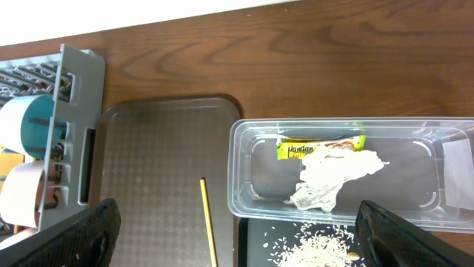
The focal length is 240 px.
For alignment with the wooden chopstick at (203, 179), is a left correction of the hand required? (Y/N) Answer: Y
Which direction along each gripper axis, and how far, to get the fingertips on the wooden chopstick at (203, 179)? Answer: 5.9 centimeters left, 18.6 centimeters down, 28.9 centimeters forward
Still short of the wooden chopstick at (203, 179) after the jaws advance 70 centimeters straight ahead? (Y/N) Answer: N
